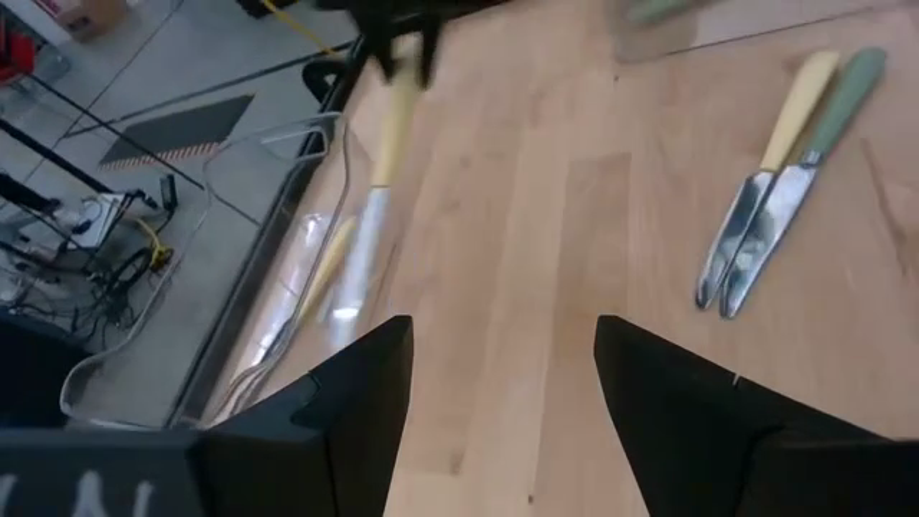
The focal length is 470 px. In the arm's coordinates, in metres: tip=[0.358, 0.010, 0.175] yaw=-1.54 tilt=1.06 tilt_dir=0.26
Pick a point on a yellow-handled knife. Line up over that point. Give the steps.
Yellow-handled knife: pixel (793, 106)
Spot straight below the gripper: (615, 498)
Error right in the image ≈ 0.171 m
Error up in the image ≈ 0.233 m
Image right, in the arm's axes = (cos(yaw), sin(yaw)) = (cos(-1.54), sin(-1.54)) = (0.031, -1.000)
Image up, in the arm's axes = (-sin(yaw), cos(yaw)) = (1.000, 0.031)
Move = error right * image right + error up * image up = 0.171 * (0.031, -1.000) + 0.233 * (1.000, 0.031) = (0.238, -0.164) m
New position = tip + move = (0.358, 0.010) + (0.238, -0.164) = (0.596, -0.154) m
Distance to move = sqrt(0.238^2 + (-0.164)^2) = 0.289 m
Lined up already (within 0.02 m)? 0.289 >= 0.02, so no
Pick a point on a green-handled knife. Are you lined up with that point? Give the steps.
Green-handled knife: pixel (847, 89)
Spot straight below the gripper: (615, 498)
Error right in the image ≈ 0.202 m
Error up in the image ≈ 0.231 m
Image right, in the arm's axes = (cos(yaw), sin(yaw)) = (cos(-1.54), sin(-1.54)) = (0.031, -1.000)
Image up, in the arm's axes = (-sin(yaw), cos(yaw)) = (1.000, 0.031)
Move = error right * image right + error up * image up = 0.202 * (0.031, -1.000) + 0.231 * (1.000, 0.031) = (0.237, -0.195) m
New position = tip + move = (0.358, 0.010) + (0.237, -0.195) = (0.595, -0.185) m
Distance to move = sqrt(0.237^2 + (-0.195)^2) = 0.307 m
Lined up (within 0.02 m)? 0.307 >= 0.02, so no
